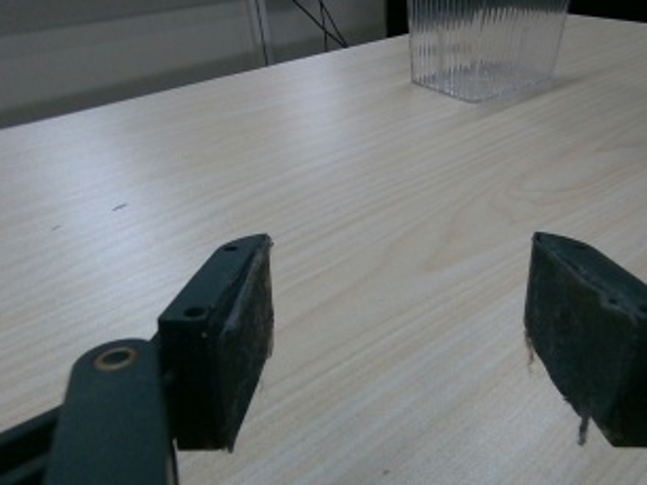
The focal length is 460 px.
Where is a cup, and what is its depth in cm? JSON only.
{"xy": [487, 36], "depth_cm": 32.4}
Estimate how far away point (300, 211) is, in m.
0.24
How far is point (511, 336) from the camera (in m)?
0.16
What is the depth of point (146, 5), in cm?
122.5
